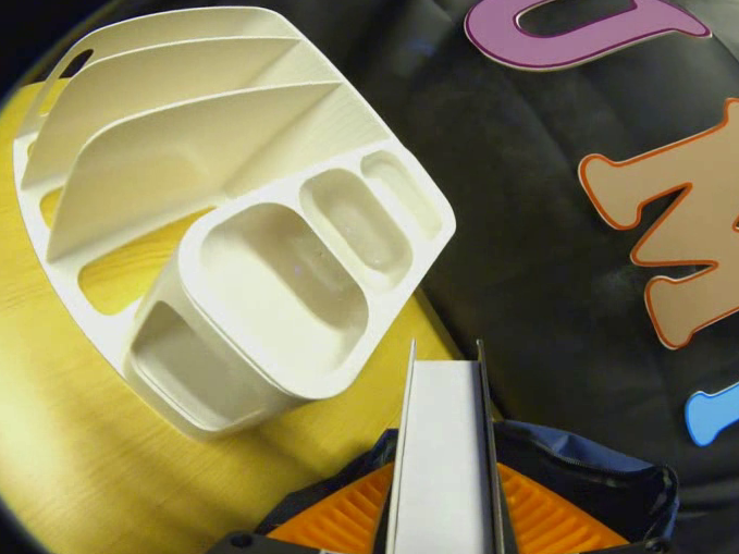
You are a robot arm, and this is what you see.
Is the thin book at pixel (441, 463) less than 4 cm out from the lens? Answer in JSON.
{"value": false}

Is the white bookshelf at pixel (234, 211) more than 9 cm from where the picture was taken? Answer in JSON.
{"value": true}

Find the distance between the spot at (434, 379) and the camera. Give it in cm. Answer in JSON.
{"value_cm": 14.6}

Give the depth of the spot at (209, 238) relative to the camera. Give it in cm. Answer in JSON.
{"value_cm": 14.4}

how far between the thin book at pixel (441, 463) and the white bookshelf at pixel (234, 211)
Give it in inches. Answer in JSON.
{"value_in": 5.8}

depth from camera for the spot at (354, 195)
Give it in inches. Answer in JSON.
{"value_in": 8.7}

